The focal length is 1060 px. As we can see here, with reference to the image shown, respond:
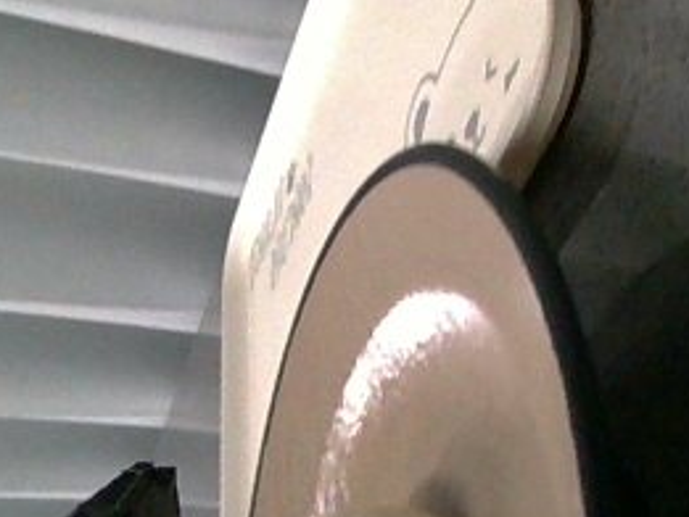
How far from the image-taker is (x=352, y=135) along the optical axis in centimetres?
47.1

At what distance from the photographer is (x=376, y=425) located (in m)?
0.286

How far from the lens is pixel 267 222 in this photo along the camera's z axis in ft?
2.068

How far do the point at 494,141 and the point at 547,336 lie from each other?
154 mm

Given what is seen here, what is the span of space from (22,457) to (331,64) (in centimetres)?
61.6

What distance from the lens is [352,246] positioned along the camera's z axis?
0.921ft

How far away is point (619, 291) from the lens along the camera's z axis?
232mm

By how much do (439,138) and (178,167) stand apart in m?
0.370

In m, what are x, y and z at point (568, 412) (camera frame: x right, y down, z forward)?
(0.032, 0.022, 0.145)

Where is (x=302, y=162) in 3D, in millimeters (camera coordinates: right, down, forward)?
(-21, -51, 568)

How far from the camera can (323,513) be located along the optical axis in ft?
1.012

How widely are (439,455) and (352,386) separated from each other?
50 millimetres

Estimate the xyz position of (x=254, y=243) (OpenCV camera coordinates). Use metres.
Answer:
(-0.052, -0.009, 0.650)

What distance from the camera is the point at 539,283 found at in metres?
0.161

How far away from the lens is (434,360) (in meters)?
0.254

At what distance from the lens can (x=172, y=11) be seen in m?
0.588

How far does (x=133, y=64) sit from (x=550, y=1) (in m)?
0.446
